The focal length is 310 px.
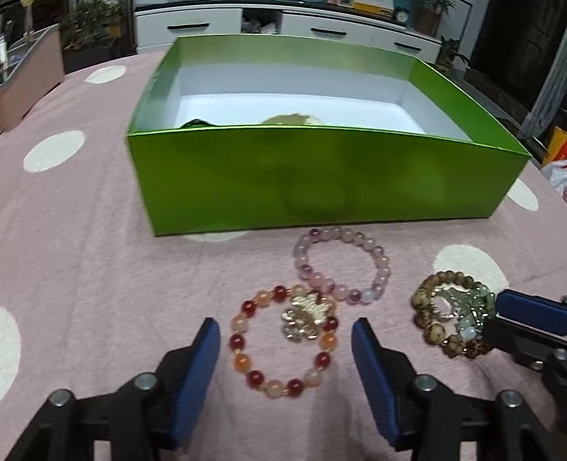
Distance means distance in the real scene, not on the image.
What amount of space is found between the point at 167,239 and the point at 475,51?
123.39 inches

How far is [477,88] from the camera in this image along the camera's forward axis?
2.180 meters

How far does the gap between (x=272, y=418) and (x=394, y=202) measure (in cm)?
15.0

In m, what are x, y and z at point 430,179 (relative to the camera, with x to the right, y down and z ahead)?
(0.095, -0.034, 0.181)

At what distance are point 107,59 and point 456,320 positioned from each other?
5.877 feet

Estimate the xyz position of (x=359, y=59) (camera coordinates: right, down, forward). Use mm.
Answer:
(87, -197, 305)

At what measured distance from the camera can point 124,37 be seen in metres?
1.396

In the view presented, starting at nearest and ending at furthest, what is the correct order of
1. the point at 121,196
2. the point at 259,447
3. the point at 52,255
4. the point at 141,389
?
the point at 141,389 < the point at 259,447 < the point at 52,255 < the point at 121,196

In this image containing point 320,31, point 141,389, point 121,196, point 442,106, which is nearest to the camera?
point 141,389

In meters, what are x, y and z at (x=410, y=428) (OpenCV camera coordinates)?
(0.032, 0.049, 0.059)

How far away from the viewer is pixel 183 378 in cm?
7.8

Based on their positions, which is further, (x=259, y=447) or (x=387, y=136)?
(x=387, y=136)

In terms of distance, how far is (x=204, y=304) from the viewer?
15.4 cm

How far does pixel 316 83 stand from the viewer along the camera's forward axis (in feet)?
1.057

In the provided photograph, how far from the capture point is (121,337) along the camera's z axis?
13.4 centimetres

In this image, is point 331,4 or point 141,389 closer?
point 141,389

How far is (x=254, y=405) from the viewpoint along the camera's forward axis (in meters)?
0.122

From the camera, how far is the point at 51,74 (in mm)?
324

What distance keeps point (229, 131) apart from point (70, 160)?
19.1 centimetres

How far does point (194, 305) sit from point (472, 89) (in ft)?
9.710

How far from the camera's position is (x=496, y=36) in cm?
189.4

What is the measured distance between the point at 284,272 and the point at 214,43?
0.246 meters

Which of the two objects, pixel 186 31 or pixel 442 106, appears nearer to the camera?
pixel 442 106
